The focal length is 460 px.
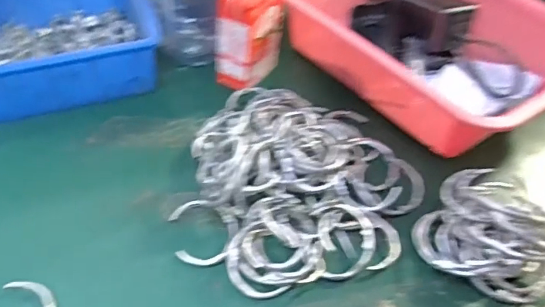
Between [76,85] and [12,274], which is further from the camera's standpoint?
[76,85]

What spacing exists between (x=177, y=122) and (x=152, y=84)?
57mm

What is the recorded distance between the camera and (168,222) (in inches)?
15.80

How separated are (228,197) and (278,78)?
0.22m

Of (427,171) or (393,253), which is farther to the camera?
(427,171)

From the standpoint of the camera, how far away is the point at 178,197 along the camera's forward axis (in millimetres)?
420

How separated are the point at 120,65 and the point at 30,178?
15.0cm

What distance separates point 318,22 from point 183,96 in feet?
0.54

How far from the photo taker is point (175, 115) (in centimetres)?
50.1

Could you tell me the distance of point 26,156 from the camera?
45.0 cm

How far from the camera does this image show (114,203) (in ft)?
1.38

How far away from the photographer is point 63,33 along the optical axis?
0.54 meters

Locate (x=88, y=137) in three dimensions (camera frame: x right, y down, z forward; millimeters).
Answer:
(-198, -18, 473)

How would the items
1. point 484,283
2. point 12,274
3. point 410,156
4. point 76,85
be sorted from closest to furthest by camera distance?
point 12,274 → point 484,283 → point 76,85 → point 410,156

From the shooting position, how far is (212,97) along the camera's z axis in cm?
52.6

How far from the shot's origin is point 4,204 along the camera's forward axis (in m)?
0.41

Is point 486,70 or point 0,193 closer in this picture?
point 0,193

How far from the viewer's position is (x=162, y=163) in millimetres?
447

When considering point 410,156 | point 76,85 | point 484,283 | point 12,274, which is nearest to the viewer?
point 12,274

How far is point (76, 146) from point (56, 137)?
0.089 ft

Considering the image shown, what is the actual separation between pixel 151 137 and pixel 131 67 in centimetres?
7.9

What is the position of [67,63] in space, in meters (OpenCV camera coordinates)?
(-0.209, -0.092, 0.450)

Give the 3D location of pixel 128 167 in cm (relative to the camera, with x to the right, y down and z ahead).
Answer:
(-14.6, 1.4, 44.7)
